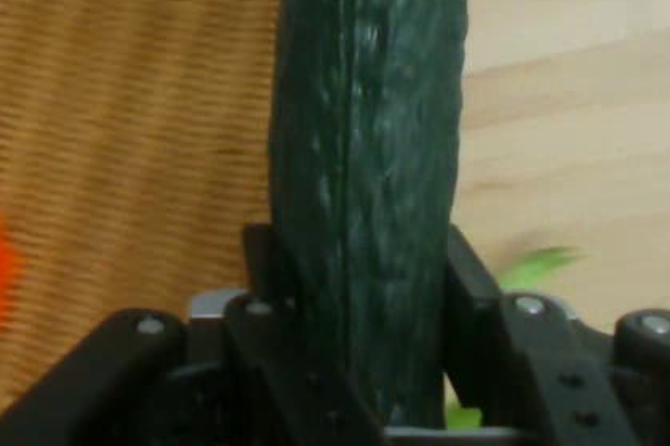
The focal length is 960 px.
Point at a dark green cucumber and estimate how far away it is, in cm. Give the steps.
Pixel: (371, 27)
Endpoints: (275, 61), (460, 73)
Size in pixels = √((460 - 275)² + (73 - 61)²) = 185 px
Physical size ≈ 3.0 cm
Depth = focal length × physical size / size in pixels = 960 × 3.0 / 185 = 15.6 cm
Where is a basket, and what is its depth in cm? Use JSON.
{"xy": [34, 35], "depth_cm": 46.1}
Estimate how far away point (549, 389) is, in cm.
10.8
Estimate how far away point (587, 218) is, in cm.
39.2
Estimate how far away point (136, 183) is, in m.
0.436
